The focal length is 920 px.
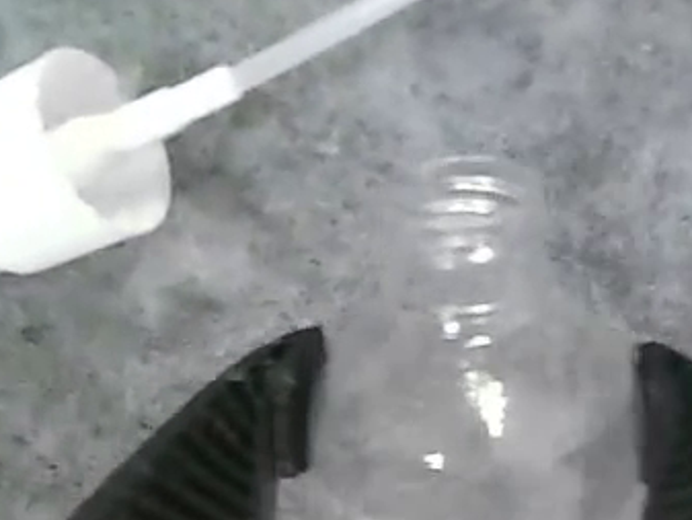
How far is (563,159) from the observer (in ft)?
0.420

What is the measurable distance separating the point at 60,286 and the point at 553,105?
0.253 feet

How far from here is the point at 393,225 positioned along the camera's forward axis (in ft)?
0.441

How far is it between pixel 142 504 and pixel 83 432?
0.057 meters

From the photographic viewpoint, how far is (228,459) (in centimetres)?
11.2

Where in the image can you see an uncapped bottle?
[469,463]

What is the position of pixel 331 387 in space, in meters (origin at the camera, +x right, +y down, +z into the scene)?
(-0.002, 0.018, 0.131)

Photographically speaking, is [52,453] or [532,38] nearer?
[532,38]

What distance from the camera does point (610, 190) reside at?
5.08 inches

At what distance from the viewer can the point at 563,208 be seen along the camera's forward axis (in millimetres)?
131

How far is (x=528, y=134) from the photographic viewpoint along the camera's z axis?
12.7 cm

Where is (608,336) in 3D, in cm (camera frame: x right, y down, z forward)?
(3.9, 1.1, 13.4)

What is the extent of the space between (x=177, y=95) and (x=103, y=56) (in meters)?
0.011

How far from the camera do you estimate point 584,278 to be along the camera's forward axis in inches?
5.30

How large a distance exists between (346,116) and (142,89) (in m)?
0.028

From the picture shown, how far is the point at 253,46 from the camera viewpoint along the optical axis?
0.125m
